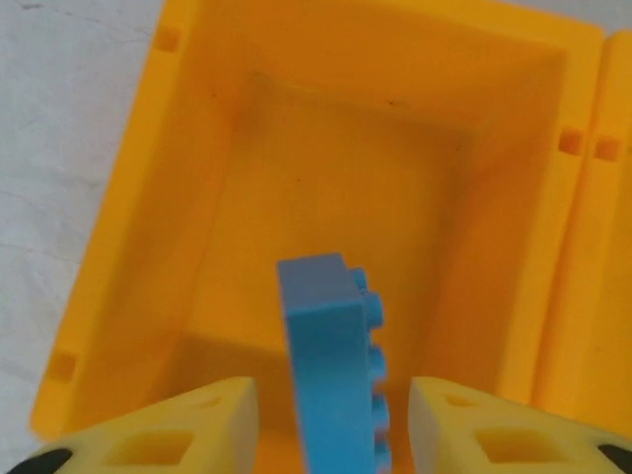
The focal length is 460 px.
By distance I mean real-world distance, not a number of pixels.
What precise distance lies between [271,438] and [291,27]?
0.156 m

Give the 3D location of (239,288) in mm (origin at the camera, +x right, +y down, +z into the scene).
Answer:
(-31, 21, 191)

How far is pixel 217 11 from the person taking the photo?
0.133m

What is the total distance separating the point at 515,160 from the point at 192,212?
0.109m

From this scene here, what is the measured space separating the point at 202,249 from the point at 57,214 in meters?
0.067

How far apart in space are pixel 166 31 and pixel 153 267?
0.223 ft

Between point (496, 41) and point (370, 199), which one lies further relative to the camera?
point (370, 199)

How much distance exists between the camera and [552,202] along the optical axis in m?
0.118

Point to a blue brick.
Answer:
(334, 379)

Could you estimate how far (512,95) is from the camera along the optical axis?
0.148m

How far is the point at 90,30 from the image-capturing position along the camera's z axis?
203 mm

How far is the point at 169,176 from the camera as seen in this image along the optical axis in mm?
132

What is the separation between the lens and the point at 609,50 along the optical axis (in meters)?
0.120

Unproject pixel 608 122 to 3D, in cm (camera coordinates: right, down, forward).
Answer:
(7.8, -3.1, 11.8)

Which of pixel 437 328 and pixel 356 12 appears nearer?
pixel 356 12

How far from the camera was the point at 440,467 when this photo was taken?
0.229ft

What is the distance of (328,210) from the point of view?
0.193 meters

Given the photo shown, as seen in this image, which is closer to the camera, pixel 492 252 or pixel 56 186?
pixel 492 252
